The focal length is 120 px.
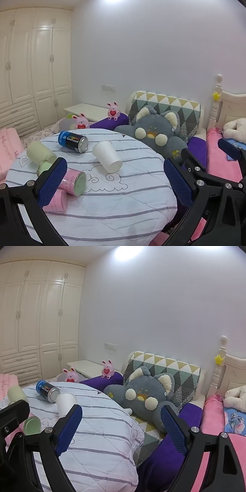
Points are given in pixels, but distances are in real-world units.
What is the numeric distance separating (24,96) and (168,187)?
206.9cm

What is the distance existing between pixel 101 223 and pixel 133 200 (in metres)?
0.095

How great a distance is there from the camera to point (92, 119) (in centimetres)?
134.1

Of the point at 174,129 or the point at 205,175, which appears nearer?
the point at 205,175

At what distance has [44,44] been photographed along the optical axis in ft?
4.243

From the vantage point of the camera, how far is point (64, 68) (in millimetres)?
1793

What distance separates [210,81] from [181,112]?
43.1cm

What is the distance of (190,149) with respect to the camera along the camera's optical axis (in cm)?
65.8

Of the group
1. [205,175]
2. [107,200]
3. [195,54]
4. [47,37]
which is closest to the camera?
[205,175]

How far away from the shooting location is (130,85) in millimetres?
1321

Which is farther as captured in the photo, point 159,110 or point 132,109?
point 132,109

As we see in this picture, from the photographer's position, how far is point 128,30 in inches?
41.59

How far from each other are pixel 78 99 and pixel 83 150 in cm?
187.3

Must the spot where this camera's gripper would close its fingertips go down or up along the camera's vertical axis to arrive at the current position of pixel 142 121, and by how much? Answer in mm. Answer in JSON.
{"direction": "up", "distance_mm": 43}

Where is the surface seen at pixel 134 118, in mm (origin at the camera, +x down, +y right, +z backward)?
(-39, 108, -1059)

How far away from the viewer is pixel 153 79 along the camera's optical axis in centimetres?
112.8

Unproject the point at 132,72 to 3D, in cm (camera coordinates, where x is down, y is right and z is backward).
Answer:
(-57.7, 11.1, -124.4)

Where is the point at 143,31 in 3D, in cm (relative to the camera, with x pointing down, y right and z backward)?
(-98.9, 23.8, -97.1)

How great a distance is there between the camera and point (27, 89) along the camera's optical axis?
1.333 m

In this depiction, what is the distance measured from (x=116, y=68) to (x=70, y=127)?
905 millimetres

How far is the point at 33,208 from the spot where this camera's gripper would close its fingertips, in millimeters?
101

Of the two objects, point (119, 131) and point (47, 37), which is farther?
point (47, 37)

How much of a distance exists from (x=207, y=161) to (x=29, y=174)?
0.913 meters

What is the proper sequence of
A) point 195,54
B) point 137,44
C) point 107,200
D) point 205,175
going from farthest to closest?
1. point 137,44
2. point 195,54
3. point 107,200
4. point 205,175

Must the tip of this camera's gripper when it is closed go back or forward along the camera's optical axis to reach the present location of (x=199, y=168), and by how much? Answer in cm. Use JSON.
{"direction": "back", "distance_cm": 3.1}

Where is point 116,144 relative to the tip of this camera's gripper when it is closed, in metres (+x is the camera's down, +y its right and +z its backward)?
(0.050, -0.015, -0.336)

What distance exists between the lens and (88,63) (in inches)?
62.86
